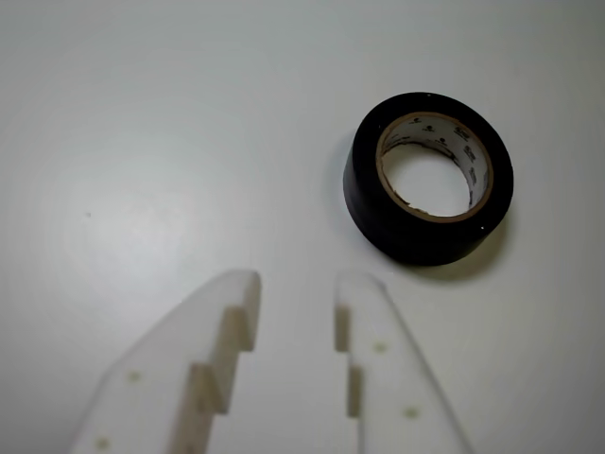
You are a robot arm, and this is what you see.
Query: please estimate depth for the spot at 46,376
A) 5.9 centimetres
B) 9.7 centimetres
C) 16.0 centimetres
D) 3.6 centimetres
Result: C)
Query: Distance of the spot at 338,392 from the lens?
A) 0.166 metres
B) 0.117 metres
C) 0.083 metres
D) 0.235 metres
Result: A)
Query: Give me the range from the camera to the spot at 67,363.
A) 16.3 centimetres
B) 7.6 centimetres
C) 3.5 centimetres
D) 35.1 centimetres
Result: A)
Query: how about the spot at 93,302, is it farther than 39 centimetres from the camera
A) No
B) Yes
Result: A)
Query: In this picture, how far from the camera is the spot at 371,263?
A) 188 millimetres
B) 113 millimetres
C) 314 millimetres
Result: A)
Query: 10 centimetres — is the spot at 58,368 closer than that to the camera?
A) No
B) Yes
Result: A)
